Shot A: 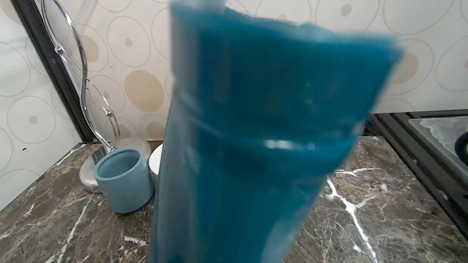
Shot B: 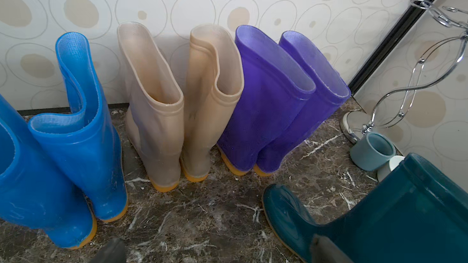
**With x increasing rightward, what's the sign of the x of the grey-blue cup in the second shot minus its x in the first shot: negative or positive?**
positive

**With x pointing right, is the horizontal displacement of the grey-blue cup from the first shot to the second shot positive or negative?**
positive

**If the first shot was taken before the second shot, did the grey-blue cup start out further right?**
no

